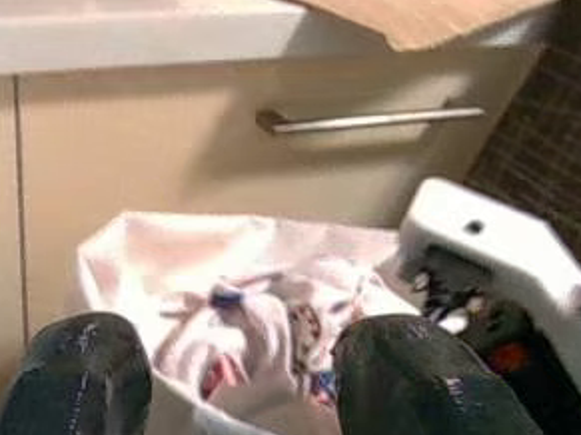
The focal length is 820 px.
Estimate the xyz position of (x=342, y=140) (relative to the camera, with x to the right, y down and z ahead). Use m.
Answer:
(0.039, -0.060, 0.667)

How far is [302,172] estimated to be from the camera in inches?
26.10

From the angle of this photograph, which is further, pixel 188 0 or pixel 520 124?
pixel 520 124

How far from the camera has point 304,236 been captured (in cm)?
58.1

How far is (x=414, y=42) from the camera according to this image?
57.7cm

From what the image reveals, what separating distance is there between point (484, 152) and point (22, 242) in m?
0.387

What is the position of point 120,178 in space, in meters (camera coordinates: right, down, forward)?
(-0.124, -0.028, 0.579)

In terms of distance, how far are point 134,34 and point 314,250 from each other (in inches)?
7.49

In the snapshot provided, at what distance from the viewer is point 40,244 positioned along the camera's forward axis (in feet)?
1.867

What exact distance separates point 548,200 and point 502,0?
0.518 feet

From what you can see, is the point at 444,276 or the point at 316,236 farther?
the point at 316,236

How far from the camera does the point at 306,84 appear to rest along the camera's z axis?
2.045 feet

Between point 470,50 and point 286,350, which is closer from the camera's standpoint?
point 286,350

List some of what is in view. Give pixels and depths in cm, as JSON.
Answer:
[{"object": "bar handle", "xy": [370, 118], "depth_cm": 65.3}]

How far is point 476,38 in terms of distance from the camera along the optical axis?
66.9 centimetres

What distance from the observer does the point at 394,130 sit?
688 millimetres

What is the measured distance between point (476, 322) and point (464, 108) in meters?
0.420

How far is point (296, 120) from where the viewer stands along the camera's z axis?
2.049 ft
